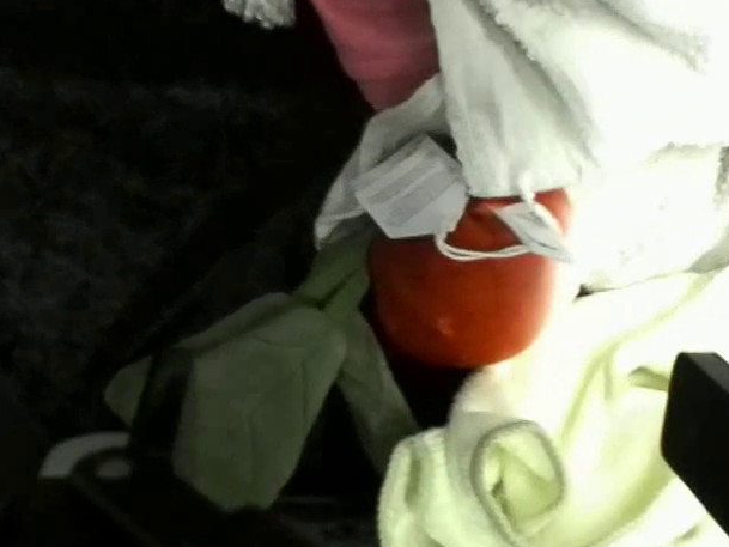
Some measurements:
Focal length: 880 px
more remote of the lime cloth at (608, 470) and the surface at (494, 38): The lime cloth at (608, 470).
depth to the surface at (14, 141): 287 mm.
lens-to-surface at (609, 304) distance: 363 mm.
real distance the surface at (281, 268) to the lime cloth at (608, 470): 136 mm.
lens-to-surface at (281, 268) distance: 332 mm.
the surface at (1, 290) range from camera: 289 mm.
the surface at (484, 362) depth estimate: 313 mm.
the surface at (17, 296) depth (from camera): 292 mm.
